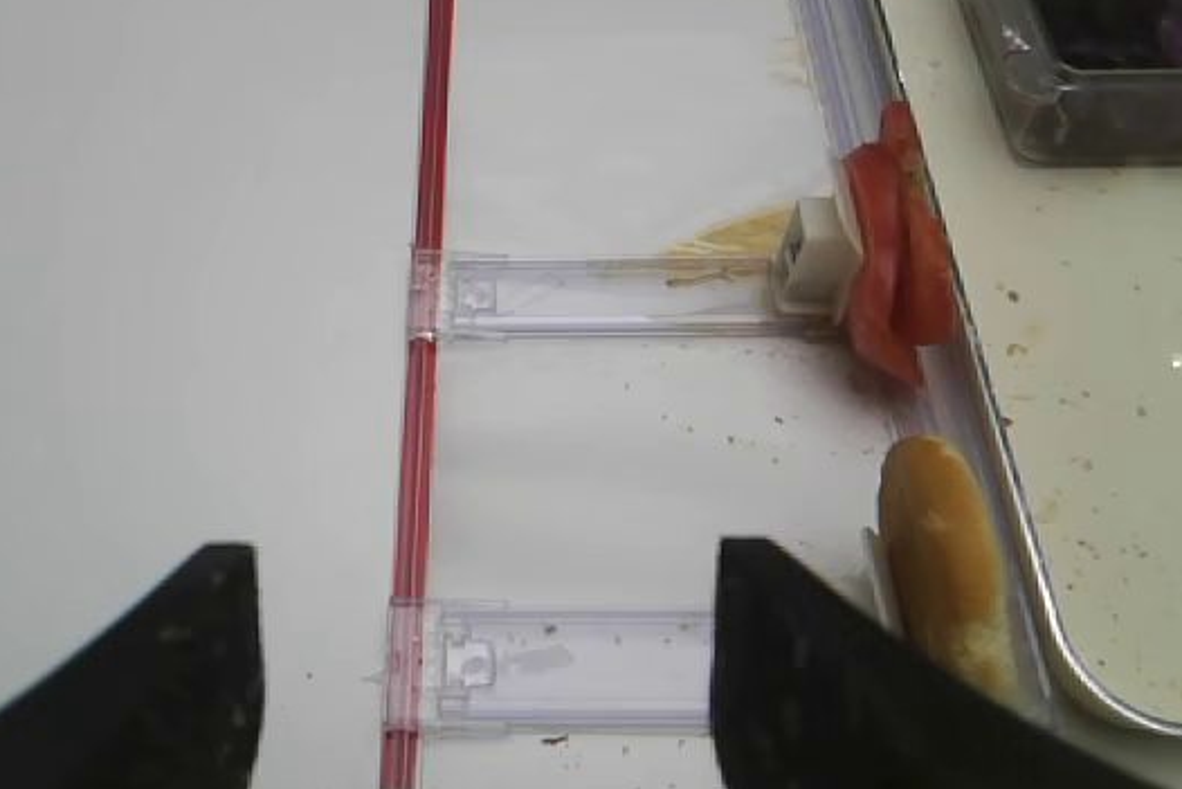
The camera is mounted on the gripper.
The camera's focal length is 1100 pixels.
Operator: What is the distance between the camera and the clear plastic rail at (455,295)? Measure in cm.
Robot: about 41.1 cm
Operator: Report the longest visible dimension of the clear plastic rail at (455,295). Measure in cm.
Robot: about 13.4 cm
